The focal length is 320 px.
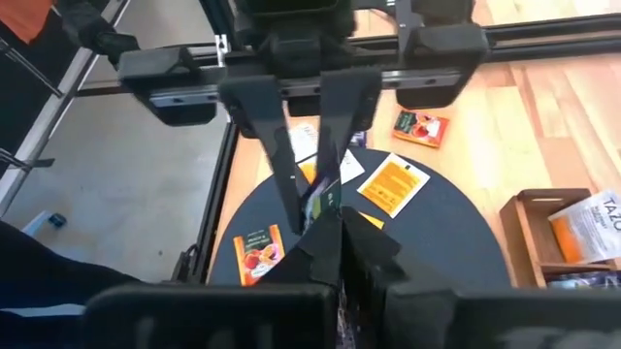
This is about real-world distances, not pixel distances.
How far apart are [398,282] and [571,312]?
2.9 cm

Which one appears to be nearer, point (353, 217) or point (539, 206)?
point (353, 217)

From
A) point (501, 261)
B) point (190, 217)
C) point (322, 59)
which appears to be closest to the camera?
point (322, 59)

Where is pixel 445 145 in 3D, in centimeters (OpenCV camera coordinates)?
(20.8, -4.2, 48.0)

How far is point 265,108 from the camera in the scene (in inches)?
5.93

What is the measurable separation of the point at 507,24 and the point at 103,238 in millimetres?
1697

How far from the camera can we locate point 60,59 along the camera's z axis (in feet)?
6.82

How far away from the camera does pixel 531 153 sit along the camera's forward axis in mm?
449

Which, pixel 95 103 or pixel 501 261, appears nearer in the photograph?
pixel 501 261

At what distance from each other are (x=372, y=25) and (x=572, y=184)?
1.444 feet

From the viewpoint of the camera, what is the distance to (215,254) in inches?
18.07

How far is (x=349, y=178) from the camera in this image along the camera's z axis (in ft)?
1.56

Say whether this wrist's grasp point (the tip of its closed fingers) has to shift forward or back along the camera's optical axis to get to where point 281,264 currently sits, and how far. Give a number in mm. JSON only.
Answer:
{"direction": "back", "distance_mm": 42}

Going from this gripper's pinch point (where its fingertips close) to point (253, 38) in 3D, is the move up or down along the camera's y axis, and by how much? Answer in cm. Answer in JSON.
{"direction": "up", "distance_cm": 8.5}

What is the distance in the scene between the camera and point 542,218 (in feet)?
1.28

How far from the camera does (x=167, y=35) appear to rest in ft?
7.50

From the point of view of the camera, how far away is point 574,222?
1.151 ft

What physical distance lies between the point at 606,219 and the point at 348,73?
0.35m

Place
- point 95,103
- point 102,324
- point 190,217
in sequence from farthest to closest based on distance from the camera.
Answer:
point 95,103 > point 190,217 > point 102,324

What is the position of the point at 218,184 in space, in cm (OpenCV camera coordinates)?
(-14.9, 1.9, 51.4)

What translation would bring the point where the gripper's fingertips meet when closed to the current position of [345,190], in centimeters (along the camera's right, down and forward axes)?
(4.3, 0.7, 35.9)

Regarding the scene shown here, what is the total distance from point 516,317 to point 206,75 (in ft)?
0.58

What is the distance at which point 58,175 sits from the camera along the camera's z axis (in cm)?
171.4

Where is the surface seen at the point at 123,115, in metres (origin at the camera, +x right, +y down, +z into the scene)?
(-1.114, -0.344, 1.867)

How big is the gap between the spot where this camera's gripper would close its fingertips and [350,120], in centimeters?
6.0

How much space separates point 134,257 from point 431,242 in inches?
54.35

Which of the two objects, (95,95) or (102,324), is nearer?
(102,324)
